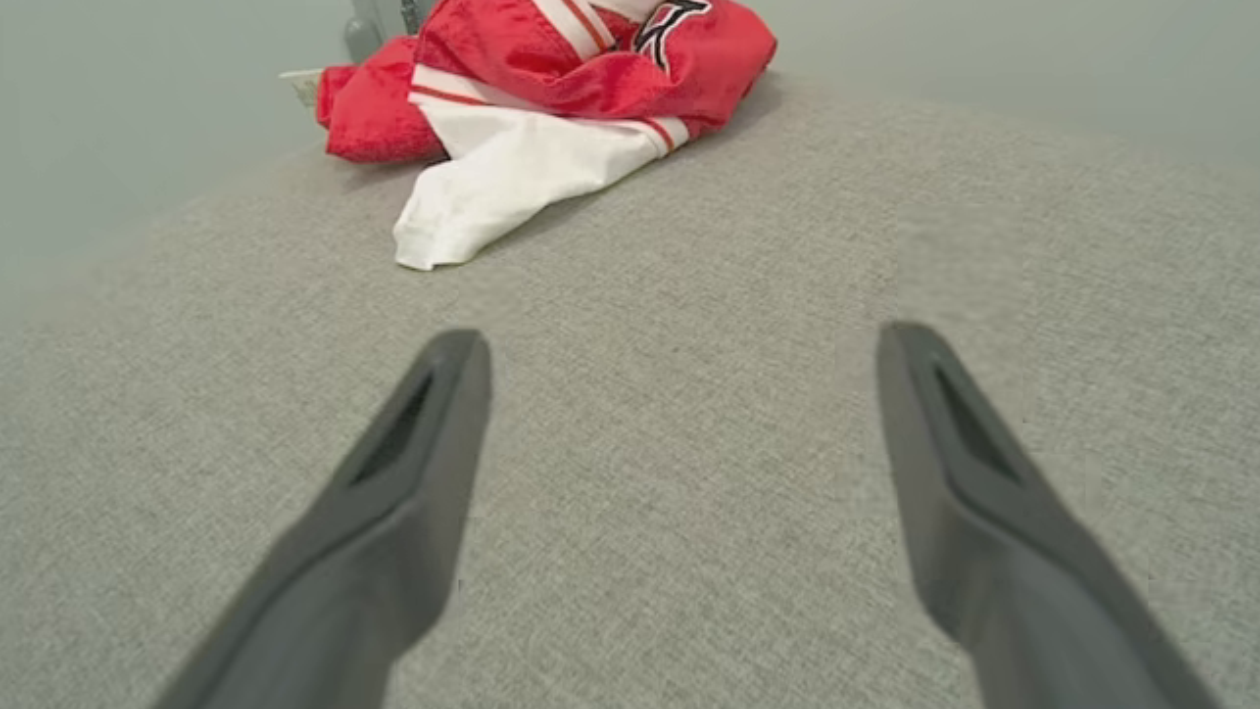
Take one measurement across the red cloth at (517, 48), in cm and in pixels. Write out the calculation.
Physical span ≈ 20.2 cm
Edge pixels: (372, 56), (773, 36)
Span in pixels = √((773 - 372)² + (56 - 36)²) = 401 px
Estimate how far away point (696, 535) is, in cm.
24.5
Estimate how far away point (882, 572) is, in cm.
22.6
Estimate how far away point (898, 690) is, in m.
0.202
